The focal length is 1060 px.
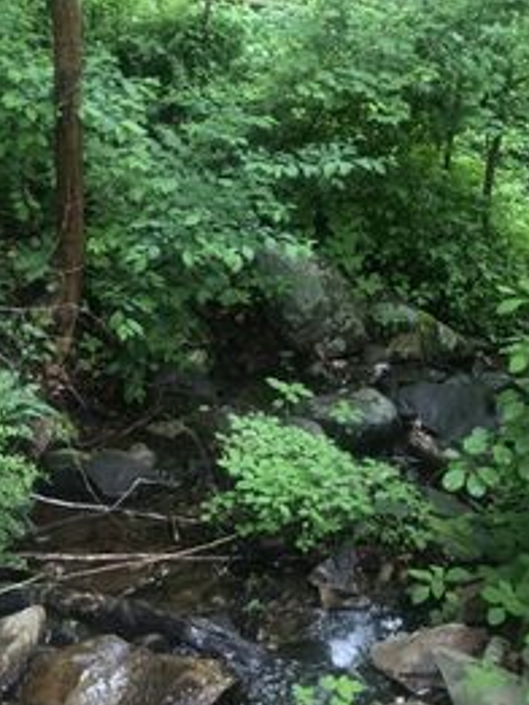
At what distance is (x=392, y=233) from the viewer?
343 inches

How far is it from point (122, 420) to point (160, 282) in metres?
0.95

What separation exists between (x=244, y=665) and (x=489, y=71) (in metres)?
5.24

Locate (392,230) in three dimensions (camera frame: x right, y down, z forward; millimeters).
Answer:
(1012, -978, 8700)

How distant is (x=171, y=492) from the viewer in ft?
21.0

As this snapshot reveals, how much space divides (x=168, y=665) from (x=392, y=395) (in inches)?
123

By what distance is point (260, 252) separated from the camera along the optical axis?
769 centimetres

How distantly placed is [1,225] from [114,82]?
1.32m

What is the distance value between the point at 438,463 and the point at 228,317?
1963 mm

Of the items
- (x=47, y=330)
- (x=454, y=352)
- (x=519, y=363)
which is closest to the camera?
(x=519, y=363)

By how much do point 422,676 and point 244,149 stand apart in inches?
162

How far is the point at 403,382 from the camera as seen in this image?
7.73 meters

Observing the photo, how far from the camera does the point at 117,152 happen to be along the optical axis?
7.06 metres

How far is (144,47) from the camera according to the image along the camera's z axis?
335 inches

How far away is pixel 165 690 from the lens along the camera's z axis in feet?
15.8

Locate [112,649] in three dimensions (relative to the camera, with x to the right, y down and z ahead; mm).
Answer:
(-725, 1403, 4998)

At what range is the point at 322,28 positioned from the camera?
27.3 feet

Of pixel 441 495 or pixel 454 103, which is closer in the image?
pixel 441 495

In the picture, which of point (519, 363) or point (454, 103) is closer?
point (519, 363)

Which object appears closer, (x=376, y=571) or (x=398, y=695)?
(x=398, y=695)

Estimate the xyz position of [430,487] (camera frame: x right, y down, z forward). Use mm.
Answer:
(971, 800, 6476)

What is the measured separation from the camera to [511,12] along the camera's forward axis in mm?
8423

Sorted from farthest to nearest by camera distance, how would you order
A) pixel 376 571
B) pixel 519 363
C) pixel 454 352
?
1. pixel 454 352
2. pixel 376 571
3. pixel 519 363
